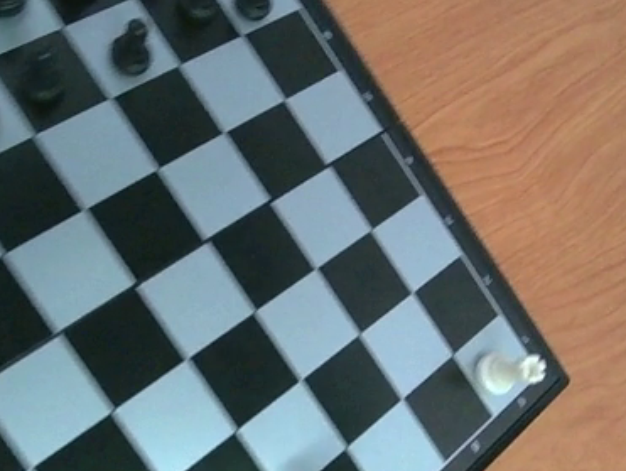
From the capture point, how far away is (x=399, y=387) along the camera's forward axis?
26.4 cm

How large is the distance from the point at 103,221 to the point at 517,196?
20.4 cm

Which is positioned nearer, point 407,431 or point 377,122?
point 407,431

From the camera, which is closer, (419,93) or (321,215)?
(321,215)

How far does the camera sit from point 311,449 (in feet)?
0.80

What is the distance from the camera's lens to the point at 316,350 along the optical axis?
25.4 cm

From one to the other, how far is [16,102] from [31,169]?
2.5 cm

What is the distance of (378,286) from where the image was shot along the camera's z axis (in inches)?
10.74

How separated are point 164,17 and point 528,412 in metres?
0.22

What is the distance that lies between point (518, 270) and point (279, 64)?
15.1cm

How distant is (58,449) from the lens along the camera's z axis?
0.21m

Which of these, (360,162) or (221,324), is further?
(360,162)

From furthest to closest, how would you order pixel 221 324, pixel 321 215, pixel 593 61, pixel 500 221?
pixel 593 61 → pixel 500 221 → pixel 321 215 → pixel 221 324

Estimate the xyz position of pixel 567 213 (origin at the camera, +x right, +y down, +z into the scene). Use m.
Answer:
(0.131, -0.011, 0.346)

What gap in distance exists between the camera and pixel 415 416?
26.4cm

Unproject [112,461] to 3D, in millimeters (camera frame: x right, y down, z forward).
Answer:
(-68, 76, 215)

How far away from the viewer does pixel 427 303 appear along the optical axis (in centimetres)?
28.0

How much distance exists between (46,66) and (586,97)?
0.28m

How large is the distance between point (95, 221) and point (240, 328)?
6.5 cm

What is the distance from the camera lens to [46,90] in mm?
236

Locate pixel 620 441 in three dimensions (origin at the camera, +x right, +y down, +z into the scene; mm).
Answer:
(153, 102, 323)

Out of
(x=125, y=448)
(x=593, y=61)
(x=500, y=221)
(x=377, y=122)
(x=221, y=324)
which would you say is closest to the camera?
(x=125, y=448)

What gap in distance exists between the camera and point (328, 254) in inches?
10.53
